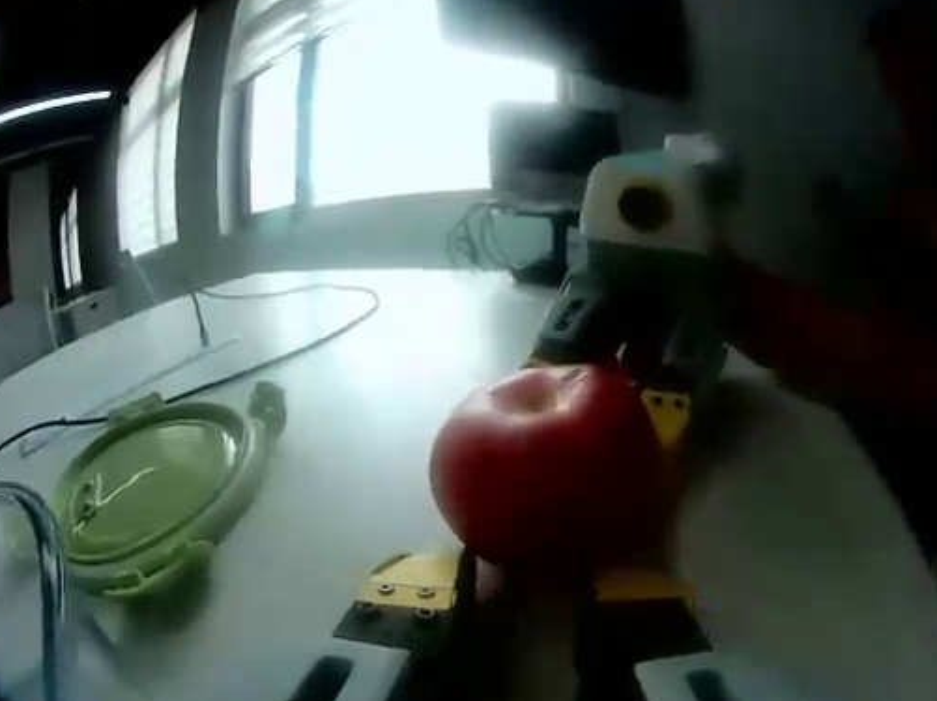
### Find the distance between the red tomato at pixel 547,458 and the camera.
96 millimeters.

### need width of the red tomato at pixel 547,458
67 millimeters.

